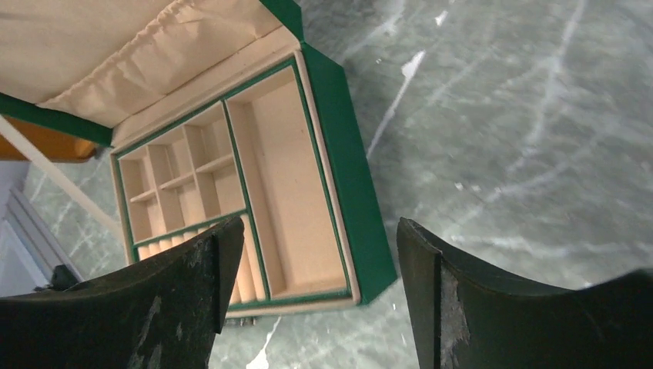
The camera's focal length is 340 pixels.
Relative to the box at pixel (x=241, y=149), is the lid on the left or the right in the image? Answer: Left
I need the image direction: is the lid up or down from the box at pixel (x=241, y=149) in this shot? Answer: Up
